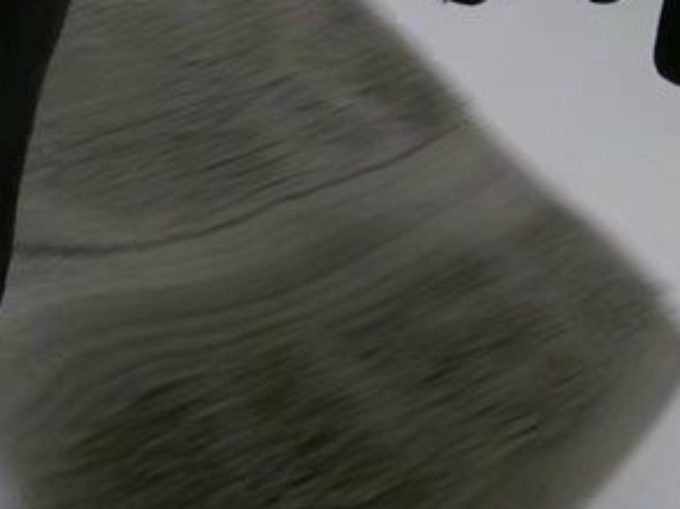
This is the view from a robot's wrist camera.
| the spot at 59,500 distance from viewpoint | 30.1 centimetres |
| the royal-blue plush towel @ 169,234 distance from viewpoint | no royal-blue plush towel in this image |
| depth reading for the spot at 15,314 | 33.0 centimetres |
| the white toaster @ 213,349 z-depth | no white toaster visible |
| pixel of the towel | 319,440 |
